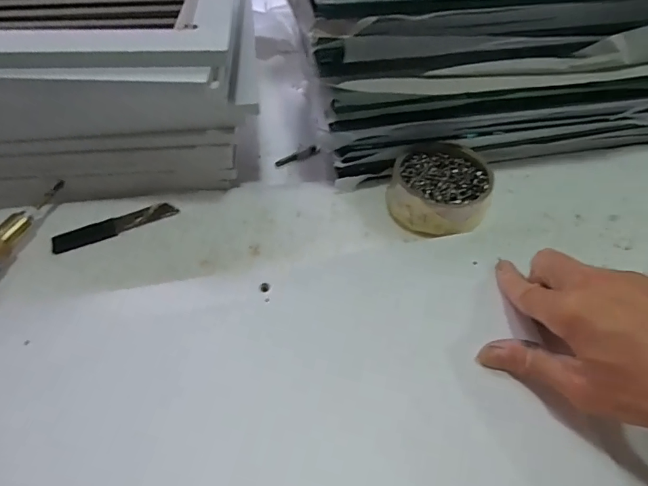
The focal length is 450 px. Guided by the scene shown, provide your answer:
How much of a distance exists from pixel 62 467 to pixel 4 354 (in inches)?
3.52

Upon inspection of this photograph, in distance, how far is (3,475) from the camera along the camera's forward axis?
26.1 centimetres

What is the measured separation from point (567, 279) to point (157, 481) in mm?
295

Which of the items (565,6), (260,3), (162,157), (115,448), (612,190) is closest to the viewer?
(115,448)

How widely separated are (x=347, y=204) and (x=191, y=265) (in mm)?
150

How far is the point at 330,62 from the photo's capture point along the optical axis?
1.094 feet

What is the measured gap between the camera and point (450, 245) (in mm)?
369

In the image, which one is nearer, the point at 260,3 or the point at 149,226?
the point at 149,226

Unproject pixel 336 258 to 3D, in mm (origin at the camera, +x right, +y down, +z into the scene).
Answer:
(11, 13, 374)

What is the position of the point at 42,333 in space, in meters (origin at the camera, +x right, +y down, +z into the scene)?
(-0.194, 0.062, 0.308)

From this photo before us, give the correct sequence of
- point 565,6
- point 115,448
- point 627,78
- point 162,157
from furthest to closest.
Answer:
point 162,157, point 627,78, point 565,6, point 115,448

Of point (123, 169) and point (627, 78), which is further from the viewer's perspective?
point (123, 169)

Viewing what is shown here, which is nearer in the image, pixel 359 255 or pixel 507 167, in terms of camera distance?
pixel 359 255

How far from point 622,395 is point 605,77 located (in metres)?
0.271

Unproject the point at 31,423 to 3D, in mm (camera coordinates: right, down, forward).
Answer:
(-178, 110, 272)

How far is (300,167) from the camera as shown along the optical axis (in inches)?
18.46

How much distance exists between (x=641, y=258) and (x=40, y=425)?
463mm

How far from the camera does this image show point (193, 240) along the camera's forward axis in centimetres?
37.5

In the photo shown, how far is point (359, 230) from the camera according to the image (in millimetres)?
393

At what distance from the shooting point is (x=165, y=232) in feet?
1.241

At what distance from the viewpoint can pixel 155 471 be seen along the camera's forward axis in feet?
0.974

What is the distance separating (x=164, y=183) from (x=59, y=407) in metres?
0.284

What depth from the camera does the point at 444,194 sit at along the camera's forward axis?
0.383 metres
